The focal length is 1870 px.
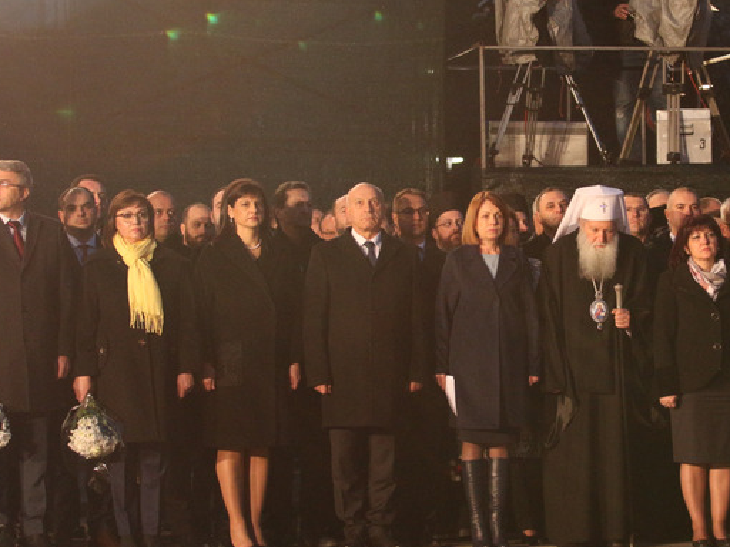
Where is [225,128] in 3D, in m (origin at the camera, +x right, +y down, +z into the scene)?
(-1.11, -1.16, 15.04)

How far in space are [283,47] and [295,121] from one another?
63 centimetres

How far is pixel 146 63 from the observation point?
49.5 feet

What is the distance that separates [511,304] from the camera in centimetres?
1066

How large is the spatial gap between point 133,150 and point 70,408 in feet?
14.7

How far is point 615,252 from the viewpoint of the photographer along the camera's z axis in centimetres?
1070

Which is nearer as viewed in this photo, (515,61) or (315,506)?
(315,506)

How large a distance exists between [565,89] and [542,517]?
6031 millimetres

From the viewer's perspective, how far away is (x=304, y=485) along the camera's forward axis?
11219mm

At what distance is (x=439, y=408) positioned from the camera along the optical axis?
1112 centimetres

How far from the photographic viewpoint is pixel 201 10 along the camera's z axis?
15.2 metres

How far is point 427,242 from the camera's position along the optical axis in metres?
11.4

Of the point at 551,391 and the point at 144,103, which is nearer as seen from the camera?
the point at 551,391

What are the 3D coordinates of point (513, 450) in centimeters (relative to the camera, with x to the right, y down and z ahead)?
(87, 103, 1084)

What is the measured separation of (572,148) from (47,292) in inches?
261

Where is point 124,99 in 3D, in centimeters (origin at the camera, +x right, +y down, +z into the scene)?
(-192, -140, 1500)

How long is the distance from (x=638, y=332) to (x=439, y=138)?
15.9 ft

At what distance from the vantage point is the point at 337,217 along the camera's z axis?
38.3ft

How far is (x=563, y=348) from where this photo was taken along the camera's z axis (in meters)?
10.7

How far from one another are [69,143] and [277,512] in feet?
16.3
